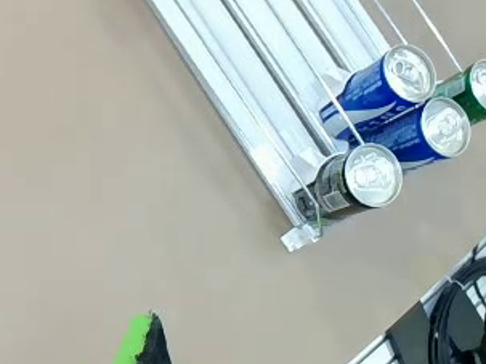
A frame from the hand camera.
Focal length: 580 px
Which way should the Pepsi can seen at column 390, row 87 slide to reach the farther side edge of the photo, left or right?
left
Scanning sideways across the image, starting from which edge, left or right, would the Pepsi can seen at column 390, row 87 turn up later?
left
